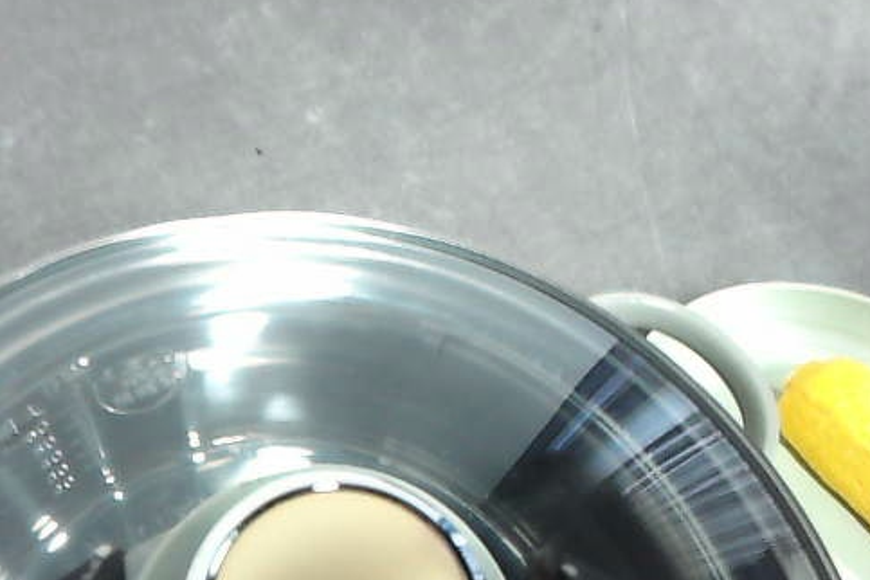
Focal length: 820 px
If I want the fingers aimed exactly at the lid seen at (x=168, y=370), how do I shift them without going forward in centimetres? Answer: 4.5 to the left and 0.1 up
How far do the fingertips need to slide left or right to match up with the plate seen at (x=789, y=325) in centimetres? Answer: 21.3 to the right
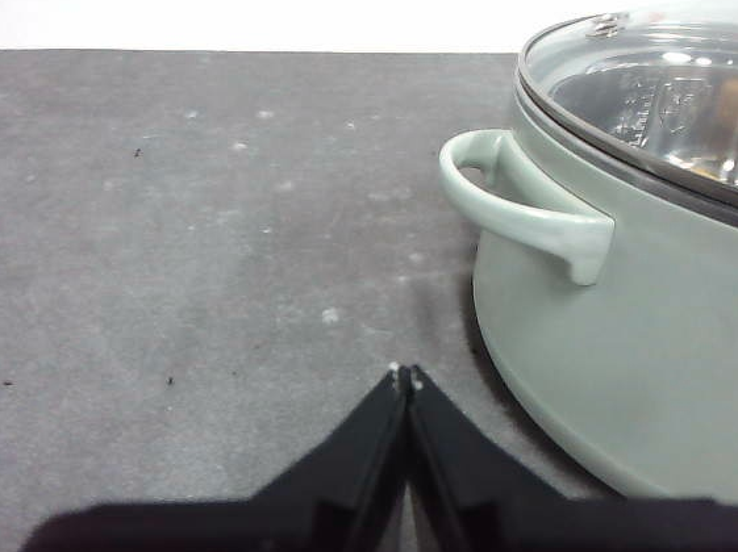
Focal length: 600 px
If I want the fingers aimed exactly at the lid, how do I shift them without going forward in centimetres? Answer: 16.0 to the right and 4.5 up
